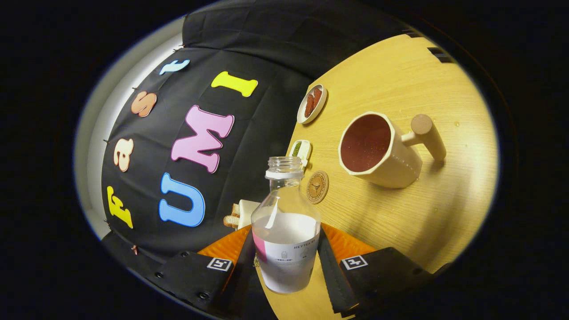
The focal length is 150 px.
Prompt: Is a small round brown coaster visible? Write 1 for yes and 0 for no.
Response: 1

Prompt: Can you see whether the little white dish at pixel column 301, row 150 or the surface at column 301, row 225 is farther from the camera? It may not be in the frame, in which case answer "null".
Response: the little white dish at pixel column 301, row 150

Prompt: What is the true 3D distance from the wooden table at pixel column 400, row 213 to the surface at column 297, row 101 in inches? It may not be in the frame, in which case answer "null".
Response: 35.3 inches

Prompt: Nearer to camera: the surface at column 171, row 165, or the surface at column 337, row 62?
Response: the surface at column 171, row 165

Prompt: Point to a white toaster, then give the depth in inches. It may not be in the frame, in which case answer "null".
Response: null

